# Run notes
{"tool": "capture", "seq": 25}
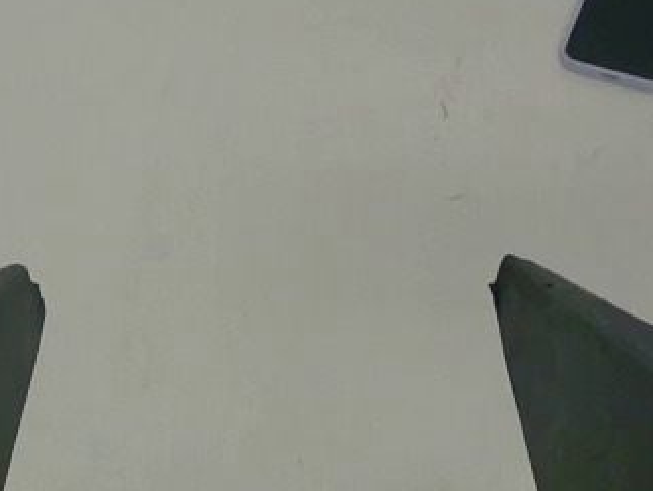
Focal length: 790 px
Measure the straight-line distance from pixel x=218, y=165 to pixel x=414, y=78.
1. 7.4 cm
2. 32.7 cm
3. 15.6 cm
3. 15.6 cm
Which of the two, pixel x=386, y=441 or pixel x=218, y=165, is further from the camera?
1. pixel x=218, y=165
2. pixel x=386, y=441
1. pixel x=218, y=165
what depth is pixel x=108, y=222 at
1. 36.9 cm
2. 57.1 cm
2. 57.1 cm
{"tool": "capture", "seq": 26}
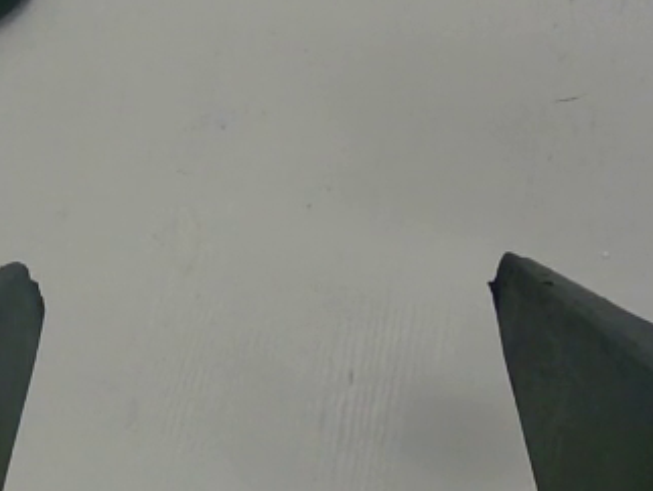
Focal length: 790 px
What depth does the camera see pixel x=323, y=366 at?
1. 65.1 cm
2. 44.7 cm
2. 44.7 cm
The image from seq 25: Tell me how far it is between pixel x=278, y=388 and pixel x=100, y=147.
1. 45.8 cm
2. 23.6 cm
2. 23.6 cm
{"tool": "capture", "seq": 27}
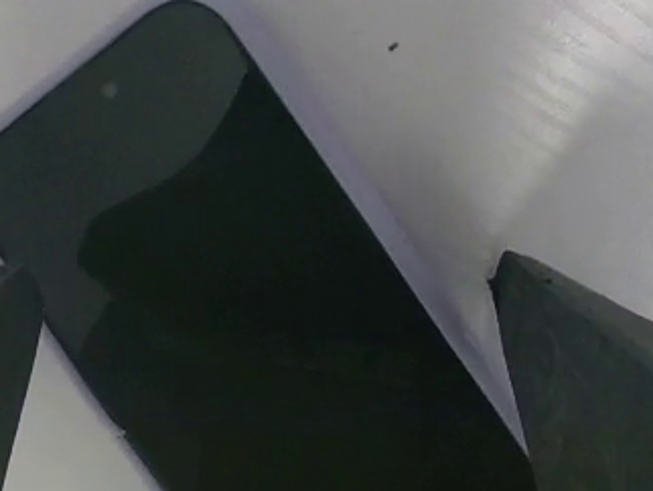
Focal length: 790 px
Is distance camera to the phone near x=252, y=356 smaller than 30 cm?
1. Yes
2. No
1. Yes
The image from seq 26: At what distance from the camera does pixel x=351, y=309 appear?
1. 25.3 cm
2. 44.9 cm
2. 44.9 cm
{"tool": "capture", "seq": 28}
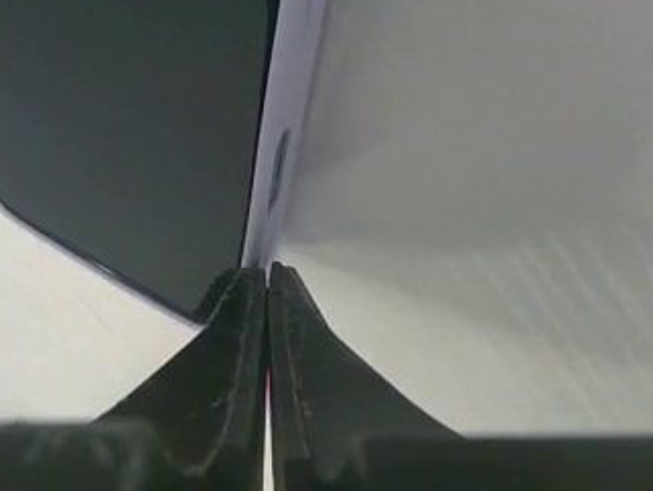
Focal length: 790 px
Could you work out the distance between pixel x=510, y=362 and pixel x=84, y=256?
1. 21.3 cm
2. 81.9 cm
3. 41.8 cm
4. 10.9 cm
4. 10.9 cm
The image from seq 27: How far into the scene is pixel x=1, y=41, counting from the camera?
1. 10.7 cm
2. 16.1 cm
2. 16.1 cm
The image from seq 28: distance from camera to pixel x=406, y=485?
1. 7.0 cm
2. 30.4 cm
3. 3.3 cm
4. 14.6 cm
3. 3.3 cm
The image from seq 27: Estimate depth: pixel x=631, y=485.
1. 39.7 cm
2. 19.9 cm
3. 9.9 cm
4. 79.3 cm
3. 9.9 cm
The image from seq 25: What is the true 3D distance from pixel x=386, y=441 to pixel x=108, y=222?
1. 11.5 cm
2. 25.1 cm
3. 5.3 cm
2. 25.1 cm
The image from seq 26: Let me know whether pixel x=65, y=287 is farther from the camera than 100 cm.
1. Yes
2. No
2. No
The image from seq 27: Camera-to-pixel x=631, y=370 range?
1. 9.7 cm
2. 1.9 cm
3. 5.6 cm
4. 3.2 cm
1. 9.7 cm
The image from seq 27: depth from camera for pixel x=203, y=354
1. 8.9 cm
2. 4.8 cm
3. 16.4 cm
3. 16.4 cm
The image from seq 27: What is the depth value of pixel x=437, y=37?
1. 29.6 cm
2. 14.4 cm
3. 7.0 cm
2. 14.4 cm
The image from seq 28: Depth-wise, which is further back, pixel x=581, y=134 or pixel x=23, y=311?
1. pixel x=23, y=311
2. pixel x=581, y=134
1. pixel x=23, y=311
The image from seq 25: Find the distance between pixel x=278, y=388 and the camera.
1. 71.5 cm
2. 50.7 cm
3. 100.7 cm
2. 50.7 cm
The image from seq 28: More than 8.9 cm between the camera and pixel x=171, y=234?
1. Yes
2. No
1. Yes
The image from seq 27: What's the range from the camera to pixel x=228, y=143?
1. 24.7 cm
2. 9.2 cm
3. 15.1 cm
3. 15.1 cm
